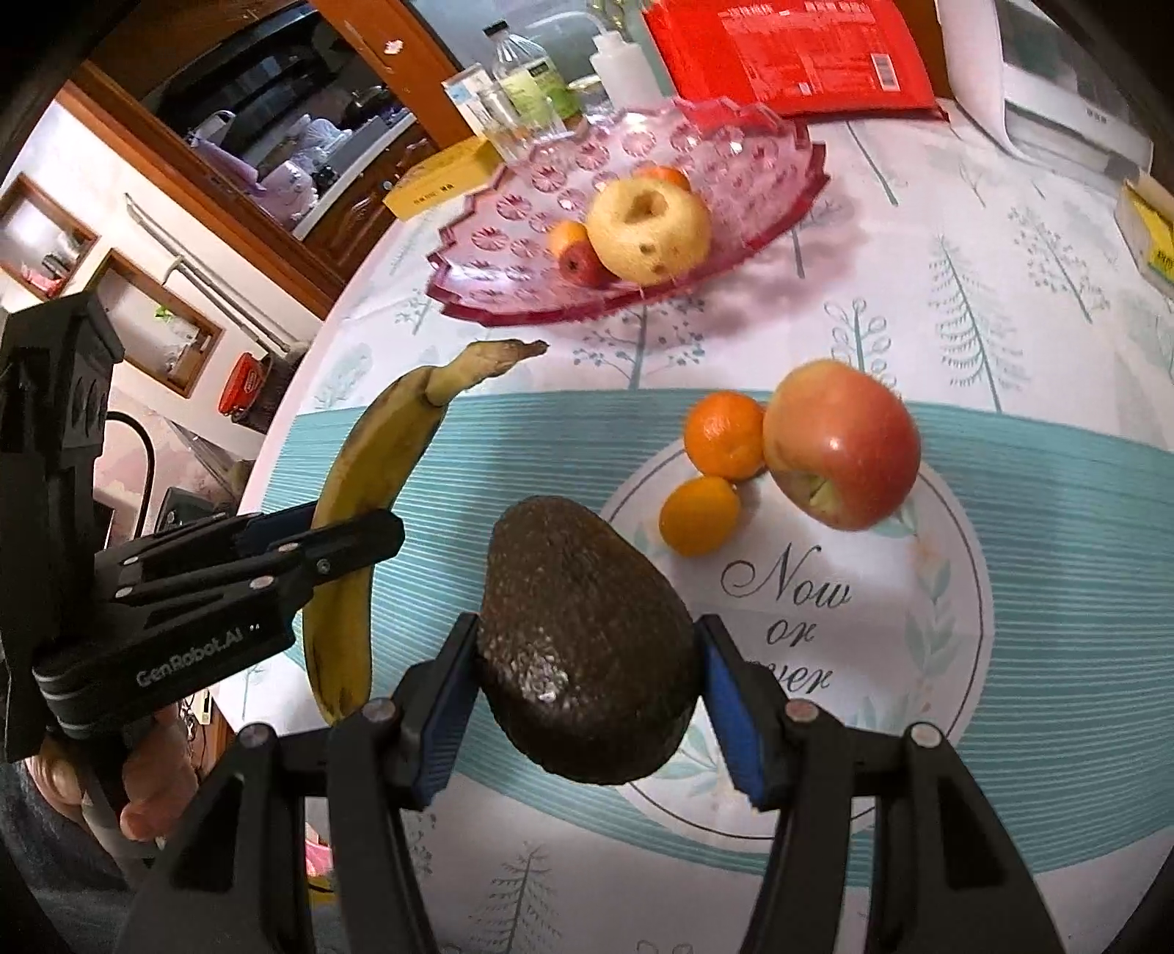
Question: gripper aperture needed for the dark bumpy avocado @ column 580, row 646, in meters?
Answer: About 0.053 meters.

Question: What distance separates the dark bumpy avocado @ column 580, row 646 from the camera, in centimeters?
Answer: About 9.4 centimeters.

